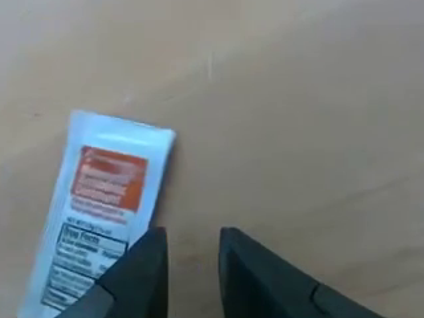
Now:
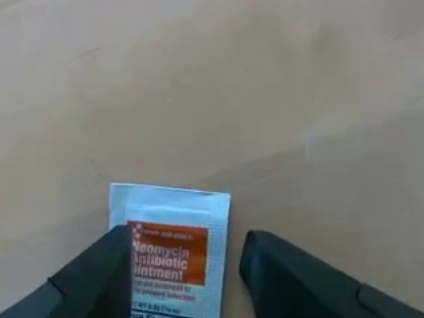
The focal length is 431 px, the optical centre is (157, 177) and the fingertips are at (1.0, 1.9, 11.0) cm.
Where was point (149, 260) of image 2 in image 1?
[94, 183]
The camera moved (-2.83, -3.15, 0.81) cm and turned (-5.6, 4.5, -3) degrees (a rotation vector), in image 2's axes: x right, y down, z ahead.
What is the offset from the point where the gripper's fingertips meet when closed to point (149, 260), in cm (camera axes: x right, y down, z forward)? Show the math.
Match in image 1: (94, 183)
Lens distortion: small
With the camera's turn undone = (94, 183) rotated by (5.6, -4.5, 3) degrees = (60, 136)
Parallax in y = 136 - 260 = -124 px
Pixels from centre = 136 - 177 = -41 px
Depth = (focal length × move down - pixels from centre × move ahead) / parallax = (431 × (-3.15) - (-41) × 0.81) / (-124) = (-1357.65 - (-33.21)) / (-124) = -1324.44 / (-124) = 10.7 cm
Right of the camera = (x - centre x) × depth / focal length = (149 - 157) × 10.7 / 431 = -0.2 cm
Down from the camera = (y - centre y) × depth / focal length = (260 - 177) × 10.7 / 431 = 2.1 cm
Offset = (right, down, depth) - fingertips = (-0.2, 2.1, 10.7) - (1.0, 1.9, 11.0) = (-1.2, 0.2, -0.3) cm
Between the fingers? yes
